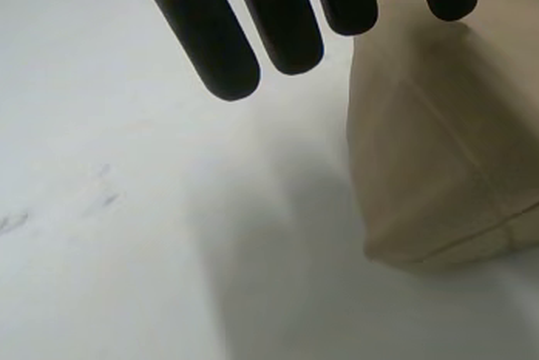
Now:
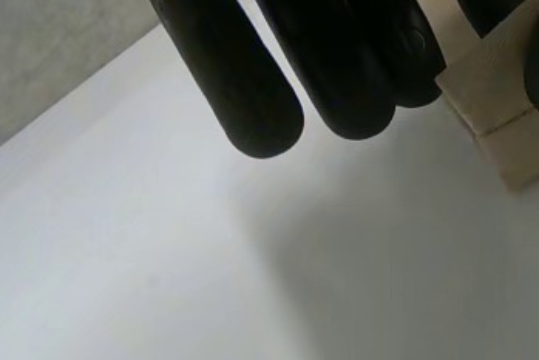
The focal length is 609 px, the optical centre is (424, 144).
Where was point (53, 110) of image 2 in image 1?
out of view
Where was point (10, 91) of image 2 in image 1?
out of view
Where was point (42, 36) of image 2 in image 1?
out of view
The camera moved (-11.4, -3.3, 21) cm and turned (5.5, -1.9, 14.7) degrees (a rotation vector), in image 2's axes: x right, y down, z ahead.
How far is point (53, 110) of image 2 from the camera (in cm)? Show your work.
Same point in image 1: out of view, so can't triangulate
Estimated depth: about 49.2 cm
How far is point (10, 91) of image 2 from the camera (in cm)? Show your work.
Same point in image 1: out of view, so can't triangulate
Estimated depth: about 48.2 cm
